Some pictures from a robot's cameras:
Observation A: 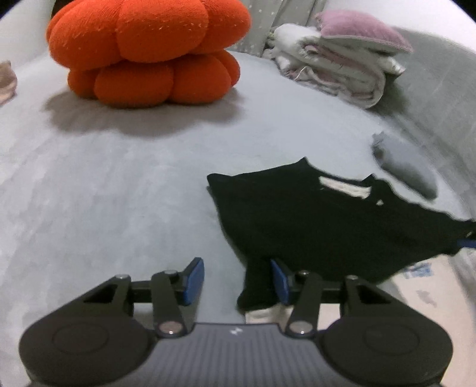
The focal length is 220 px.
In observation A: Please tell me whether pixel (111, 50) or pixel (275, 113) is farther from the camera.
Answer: Pixel (275, 113).
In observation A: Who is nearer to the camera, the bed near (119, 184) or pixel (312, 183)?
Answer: The bed near (119, 184).
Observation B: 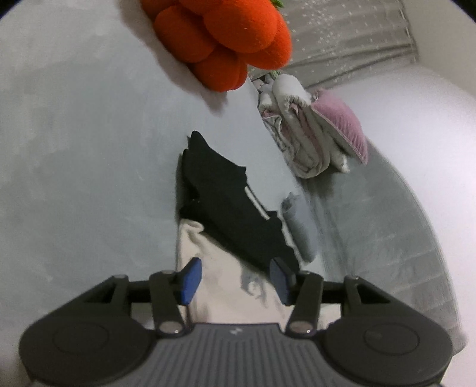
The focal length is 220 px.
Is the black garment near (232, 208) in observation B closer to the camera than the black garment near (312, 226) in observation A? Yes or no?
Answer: No.
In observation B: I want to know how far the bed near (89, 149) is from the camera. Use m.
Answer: 0.137 metres.
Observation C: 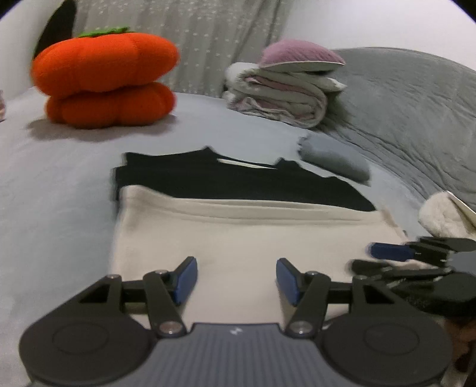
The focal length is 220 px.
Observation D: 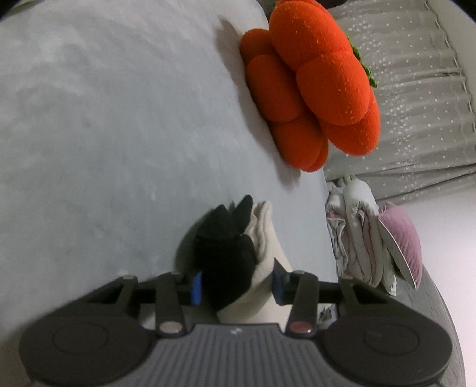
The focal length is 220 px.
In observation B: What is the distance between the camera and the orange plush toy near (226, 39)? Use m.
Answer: 0.300 metres.
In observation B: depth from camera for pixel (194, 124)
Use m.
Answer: 0.320 metres.
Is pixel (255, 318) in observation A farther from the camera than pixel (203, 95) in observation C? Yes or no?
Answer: No.
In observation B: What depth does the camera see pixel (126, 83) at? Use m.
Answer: 0.197 metres.
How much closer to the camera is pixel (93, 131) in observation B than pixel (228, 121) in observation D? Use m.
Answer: 0.094 metres.
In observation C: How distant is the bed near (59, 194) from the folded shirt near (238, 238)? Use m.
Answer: 0.203 metres.
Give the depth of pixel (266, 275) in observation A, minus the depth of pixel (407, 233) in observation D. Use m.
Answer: -0.628 metres.
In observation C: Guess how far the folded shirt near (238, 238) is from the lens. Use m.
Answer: 0.198 metres.
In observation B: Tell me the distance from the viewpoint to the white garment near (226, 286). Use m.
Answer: 0.237 metres.
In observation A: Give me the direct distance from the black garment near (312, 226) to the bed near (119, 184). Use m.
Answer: 0.196 metres.
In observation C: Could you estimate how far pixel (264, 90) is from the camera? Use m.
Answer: 0.966 metres.
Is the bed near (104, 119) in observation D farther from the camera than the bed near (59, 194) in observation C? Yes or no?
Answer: No.
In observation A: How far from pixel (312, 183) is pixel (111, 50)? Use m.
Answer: 0.317 metres.
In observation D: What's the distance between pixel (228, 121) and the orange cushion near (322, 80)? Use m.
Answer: 0.170 metres.
